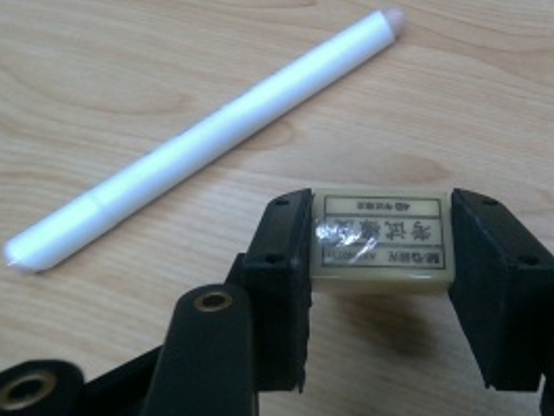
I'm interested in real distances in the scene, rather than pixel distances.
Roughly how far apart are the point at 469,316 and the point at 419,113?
0.09 meters

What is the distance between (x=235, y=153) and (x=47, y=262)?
0.06 m

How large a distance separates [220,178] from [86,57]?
0.08 metres

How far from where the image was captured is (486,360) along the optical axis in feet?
0.25

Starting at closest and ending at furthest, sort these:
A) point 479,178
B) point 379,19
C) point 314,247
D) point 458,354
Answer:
point 314,247
point 458,354
point 479,178
point 379,19

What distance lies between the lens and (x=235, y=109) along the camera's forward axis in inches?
5.78

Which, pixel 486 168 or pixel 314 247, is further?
pixel 486 168

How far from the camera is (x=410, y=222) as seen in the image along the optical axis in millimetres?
89

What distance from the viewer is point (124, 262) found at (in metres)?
0.14

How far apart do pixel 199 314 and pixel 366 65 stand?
0.402ft

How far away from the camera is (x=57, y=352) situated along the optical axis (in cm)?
13.0

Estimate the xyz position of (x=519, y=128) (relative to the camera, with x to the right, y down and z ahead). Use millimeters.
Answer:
(80, -26, 140)

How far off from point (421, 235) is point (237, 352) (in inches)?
1.79

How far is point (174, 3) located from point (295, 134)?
0.09 meters

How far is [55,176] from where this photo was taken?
6.26 inches

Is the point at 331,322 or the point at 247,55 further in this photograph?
the point at 247,55

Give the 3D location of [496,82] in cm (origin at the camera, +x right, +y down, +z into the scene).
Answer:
(7.7, -4.4, 15.0)

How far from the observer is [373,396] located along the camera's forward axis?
0.365 ft

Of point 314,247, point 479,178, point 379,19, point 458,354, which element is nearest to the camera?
point 314,247

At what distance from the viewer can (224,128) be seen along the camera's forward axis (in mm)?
146

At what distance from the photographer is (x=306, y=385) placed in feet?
0.38

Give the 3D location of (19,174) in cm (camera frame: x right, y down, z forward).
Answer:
(-8.4, -1.1, 16.1)
